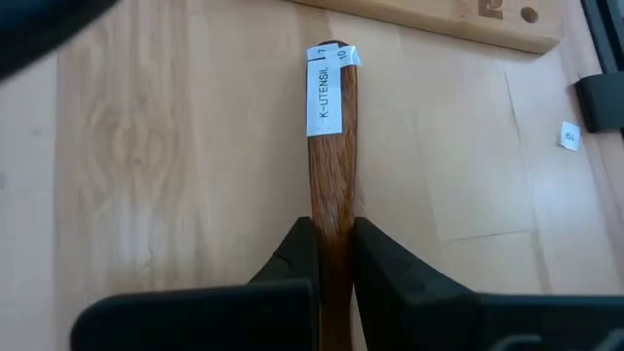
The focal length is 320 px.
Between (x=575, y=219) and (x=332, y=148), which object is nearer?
(x=332, y=148)

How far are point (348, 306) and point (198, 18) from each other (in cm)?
12.0

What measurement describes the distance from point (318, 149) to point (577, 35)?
146 millimetres

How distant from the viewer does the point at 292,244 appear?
0.082 m

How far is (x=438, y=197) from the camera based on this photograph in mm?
125

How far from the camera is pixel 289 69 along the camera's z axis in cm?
12.6

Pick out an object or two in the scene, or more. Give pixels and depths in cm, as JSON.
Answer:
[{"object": "dark brown wooden handle", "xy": [331, 146], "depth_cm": 10.4}]

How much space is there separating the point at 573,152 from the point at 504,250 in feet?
0.188

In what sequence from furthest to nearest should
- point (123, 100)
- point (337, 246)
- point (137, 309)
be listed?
point (123, 100)
point (337, 246)
point (137, 309)

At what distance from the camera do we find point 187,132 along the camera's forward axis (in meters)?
0.115

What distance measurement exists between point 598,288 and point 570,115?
75mm

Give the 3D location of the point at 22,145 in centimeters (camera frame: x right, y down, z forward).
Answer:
(-9.9, -1.1, 10.6)

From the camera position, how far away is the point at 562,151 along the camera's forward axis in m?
0.137

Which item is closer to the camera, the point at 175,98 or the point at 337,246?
the point at 337,246

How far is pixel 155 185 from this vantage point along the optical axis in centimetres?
11.0

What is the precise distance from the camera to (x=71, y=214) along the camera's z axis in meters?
0.105

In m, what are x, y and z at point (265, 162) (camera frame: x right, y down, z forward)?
(-0.018, -0.006, 0.118)

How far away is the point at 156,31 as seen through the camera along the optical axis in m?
0.121
